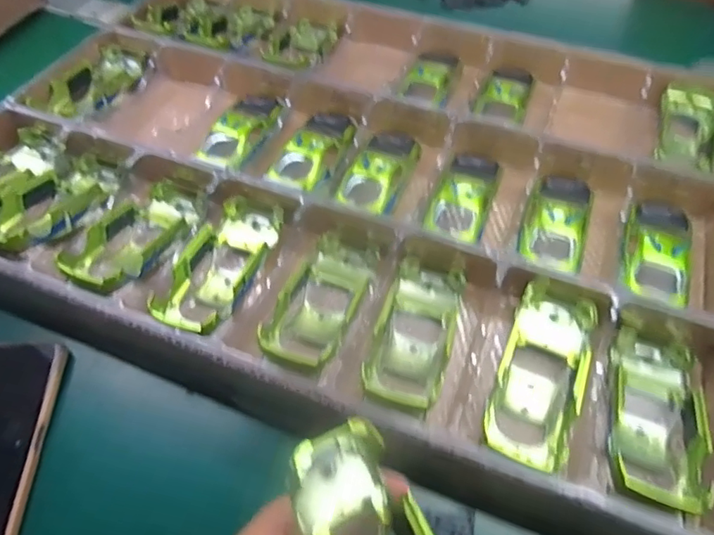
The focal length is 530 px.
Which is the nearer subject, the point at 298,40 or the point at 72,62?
the point at 72,62

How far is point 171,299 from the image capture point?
0.397 meters

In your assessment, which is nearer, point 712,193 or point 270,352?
point 270,352

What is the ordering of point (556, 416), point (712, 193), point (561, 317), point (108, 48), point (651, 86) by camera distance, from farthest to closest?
point (108, 48) > point (651, 86) > point (712, 193) > point (561, 317) > point (556, 416)

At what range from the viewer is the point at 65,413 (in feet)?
1.227

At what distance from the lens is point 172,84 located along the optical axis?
1.905 feet

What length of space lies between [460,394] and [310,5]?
49.0 cm

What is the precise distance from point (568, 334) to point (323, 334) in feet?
0.596

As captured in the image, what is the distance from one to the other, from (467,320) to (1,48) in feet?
2.167

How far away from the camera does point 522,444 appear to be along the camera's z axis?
1.119ft

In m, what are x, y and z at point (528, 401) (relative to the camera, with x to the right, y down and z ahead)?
(0.118, 0.092, 0.364)

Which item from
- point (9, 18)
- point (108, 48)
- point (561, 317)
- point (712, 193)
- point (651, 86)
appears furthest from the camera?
point (9, 18)

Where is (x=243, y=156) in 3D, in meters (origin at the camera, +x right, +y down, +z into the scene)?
(-0.106, -0.104, 0.492)

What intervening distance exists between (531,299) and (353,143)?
0.221m

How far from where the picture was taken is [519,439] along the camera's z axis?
344 mm

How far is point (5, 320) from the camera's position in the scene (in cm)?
54.1

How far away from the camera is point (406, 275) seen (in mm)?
425

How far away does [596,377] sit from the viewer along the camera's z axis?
35.5 centimetres

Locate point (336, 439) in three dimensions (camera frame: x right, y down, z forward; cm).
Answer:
(-1.0, 8.8, 27.1)

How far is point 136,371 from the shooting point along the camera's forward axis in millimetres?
390

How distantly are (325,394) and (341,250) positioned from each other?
145mm

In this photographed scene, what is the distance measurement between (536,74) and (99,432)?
519 millimetres
